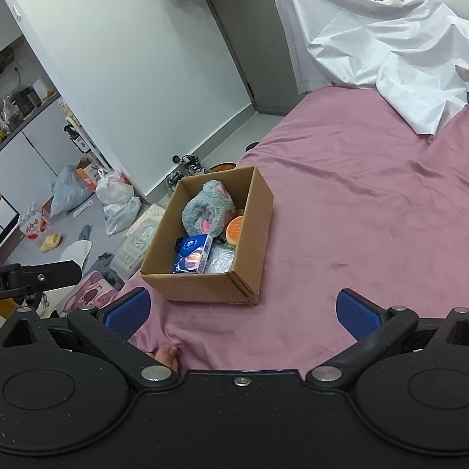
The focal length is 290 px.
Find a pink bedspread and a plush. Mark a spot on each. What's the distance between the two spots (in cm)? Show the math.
Pink bedspread: pixel (388, 215), depth ≈ 39.5 cm
Plush: pixel (211, 210), depth ≈ 46.1 cm
Gap in the image plane ≈ 26.7 cm
Depth gap = 46.1 - 39.5 = 6.6 cm
Total distance = sqrt(gap in the image plane^2 + depth gap^2) = sqrt(26.7^2 + 6.6^2) = 27.5 cm
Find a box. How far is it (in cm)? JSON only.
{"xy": [252, 196], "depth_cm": 41.6}
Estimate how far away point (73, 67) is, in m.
1.016
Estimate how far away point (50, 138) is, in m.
1.917
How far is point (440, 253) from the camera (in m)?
0.315
